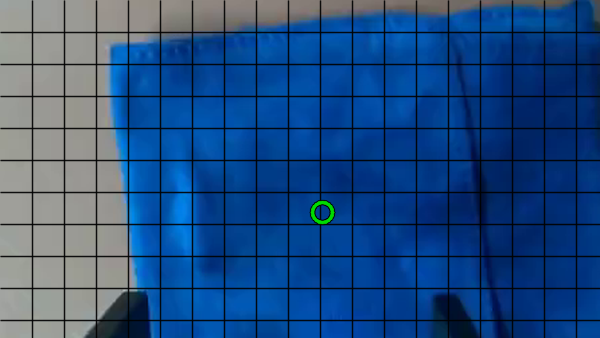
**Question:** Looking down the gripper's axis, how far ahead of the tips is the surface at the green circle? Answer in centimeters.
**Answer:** 2.1 centimeters.

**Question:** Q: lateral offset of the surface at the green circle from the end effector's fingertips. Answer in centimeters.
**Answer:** Right: 0.9 centimeters.

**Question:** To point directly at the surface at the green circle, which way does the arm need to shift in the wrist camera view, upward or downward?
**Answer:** Up.

